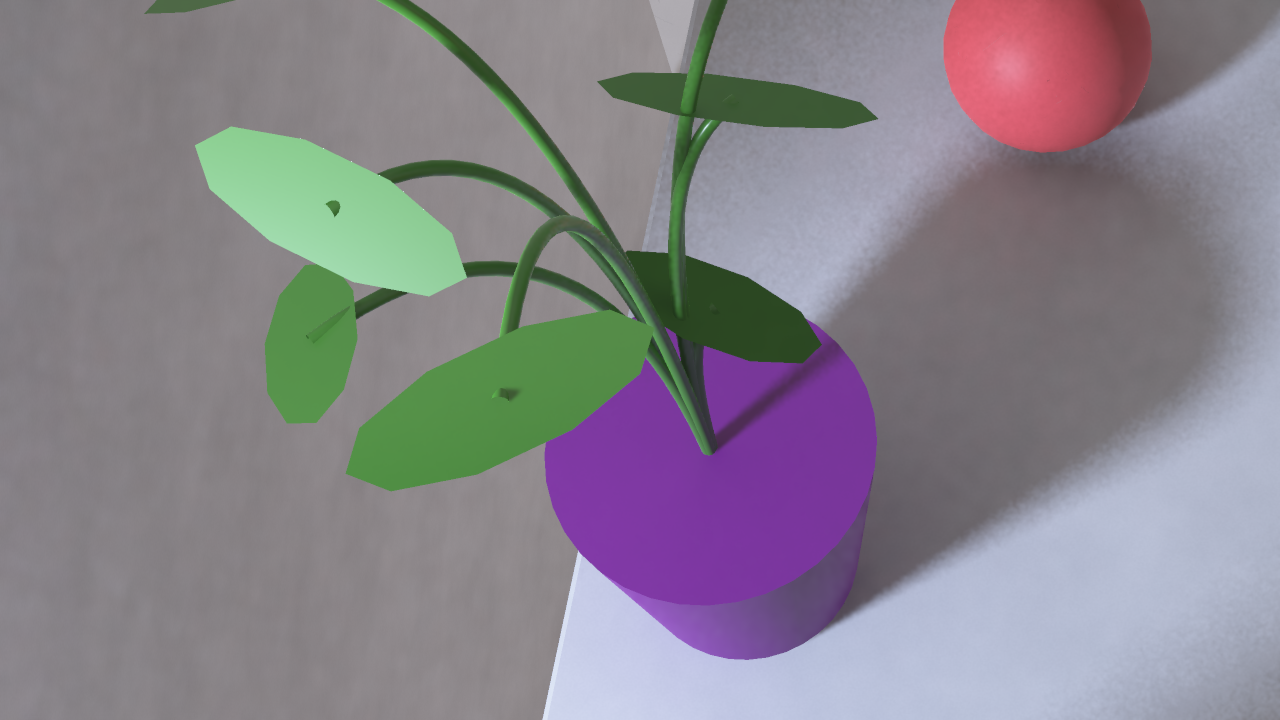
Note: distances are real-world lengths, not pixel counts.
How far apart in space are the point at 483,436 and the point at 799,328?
0.262 meters

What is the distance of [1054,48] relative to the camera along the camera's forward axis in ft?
4.247

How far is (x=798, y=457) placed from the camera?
1.223m

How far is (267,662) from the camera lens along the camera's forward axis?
66.24 inches

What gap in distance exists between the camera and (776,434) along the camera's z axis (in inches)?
48.30

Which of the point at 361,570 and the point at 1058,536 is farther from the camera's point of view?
the point at 361,570

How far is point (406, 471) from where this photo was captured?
0.926 m

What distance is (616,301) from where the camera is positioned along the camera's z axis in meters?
2.227

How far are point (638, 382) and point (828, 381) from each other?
5.7 cm

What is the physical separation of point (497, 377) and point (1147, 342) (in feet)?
1.444

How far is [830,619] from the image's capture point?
1.294 meters

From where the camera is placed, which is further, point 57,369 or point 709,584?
point 57,369

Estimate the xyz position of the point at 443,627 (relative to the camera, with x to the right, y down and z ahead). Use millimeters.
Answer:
(-93, 126, 1950)

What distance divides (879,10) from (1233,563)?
229 mm

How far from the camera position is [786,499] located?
121.8 cm

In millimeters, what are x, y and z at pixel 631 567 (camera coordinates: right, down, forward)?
(-2, 61, 1217)
